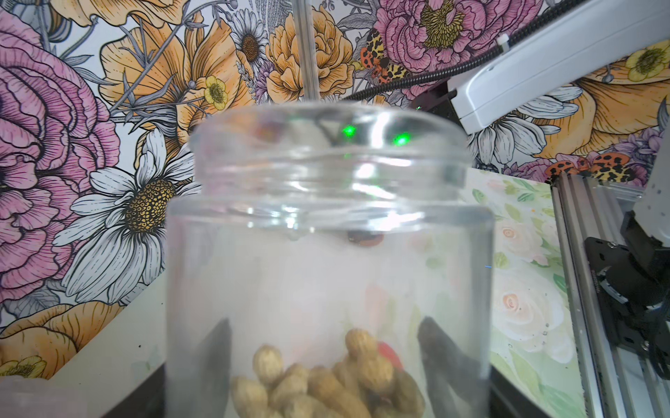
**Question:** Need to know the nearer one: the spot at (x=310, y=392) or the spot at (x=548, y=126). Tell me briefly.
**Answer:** Looks like the spot at (x=310, y=392).

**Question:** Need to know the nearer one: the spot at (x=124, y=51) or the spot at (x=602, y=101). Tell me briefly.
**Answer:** Looks like the spot at (x=124, y=51).

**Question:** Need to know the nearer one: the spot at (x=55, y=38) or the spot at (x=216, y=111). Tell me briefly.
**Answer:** Looks like the spot at (x=55, y=38).

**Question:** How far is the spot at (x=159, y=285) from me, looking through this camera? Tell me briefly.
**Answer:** Looks like 0.476 metres.

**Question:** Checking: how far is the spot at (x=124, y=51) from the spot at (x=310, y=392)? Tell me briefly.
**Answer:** Roughly 0.504 metres in a straight line.

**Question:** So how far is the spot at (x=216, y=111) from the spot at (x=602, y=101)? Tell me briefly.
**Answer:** Estimated: 0.826 metres.

